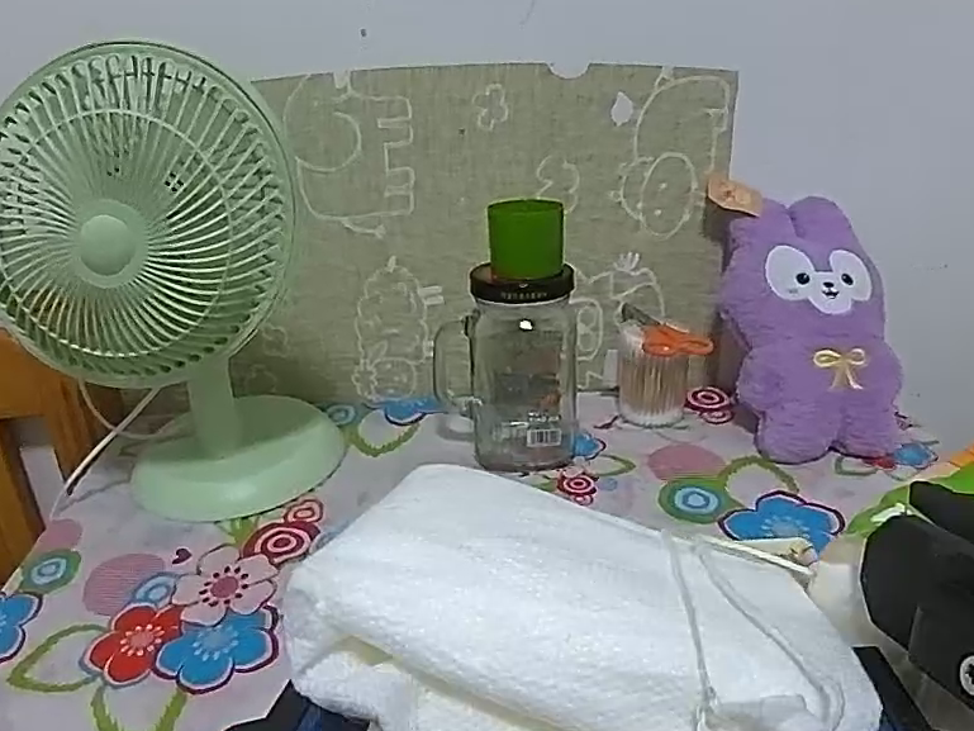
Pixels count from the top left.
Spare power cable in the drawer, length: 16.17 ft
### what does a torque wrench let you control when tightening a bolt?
The torque applied

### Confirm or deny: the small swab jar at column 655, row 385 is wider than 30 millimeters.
Yes

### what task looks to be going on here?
It's not clear from this frame, but it may be tidying or handling the items on the table.

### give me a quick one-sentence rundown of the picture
A table with a floral cloth holds a light green fan, a glass mug jar with a green cup-shaped item on its lid, a container of swabs, a purple plush toy and a bundled white cloth.

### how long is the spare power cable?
The spare power cable is 16.17 ft long.

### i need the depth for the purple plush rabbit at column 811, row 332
It's about 568 millimeters away.

